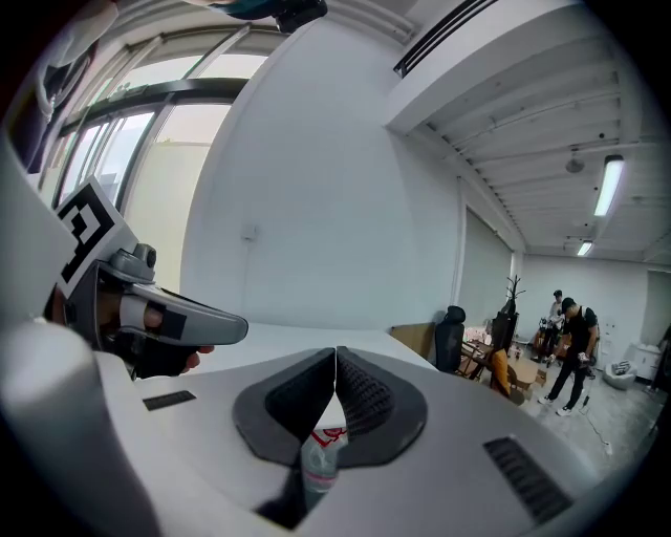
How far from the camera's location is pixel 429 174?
1263 mm

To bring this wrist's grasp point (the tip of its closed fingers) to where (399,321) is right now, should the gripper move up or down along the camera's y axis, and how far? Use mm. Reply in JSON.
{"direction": "down", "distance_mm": 378}

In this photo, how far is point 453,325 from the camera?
1327 millimetres

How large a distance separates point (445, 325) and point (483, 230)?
1.955m

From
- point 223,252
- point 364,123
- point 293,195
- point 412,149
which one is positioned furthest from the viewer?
point 412,149

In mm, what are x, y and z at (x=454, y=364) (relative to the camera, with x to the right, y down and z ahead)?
(1186, 973, 1244)

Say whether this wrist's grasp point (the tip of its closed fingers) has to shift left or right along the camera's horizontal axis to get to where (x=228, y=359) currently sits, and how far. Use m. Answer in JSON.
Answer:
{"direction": "left", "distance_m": 0.358}

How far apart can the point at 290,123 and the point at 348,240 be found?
2.911ft

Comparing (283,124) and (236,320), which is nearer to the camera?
(236,320)

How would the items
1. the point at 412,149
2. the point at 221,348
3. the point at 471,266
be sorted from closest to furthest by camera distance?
the point at 221,348
the point at 412,149
the point at 471,266

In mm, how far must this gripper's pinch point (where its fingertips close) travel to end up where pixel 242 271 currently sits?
853

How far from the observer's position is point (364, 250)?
1.041 metres

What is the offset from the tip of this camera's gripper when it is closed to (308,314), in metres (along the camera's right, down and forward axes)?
(-0.165, 0.223, 0.822)

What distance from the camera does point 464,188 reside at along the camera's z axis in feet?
4.878

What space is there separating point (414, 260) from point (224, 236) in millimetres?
1332

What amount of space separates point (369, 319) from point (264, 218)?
3.089ft

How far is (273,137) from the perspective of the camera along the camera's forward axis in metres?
0.782

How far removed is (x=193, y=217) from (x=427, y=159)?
1.924 metres

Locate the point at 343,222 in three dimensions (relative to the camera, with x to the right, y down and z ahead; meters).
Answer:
(0.038, -0.288, 0.978)

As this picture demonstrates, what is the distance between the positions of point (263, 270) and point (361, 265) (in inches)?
23.72

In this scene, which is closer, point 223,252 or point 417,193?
point 223,252

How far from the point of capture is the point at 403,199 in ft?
3.761

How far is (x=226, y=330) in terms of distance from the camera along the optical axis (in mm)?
103

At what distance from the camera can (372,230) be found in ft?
3.465

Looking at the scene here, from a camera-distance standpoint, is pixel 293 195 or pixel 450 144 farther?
pixel 450 144

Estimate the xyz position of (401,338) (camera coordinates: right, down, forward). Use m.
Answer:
(0.528, 0.579, 1.203)

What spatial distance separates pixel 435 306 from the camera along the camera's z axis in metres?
1.376
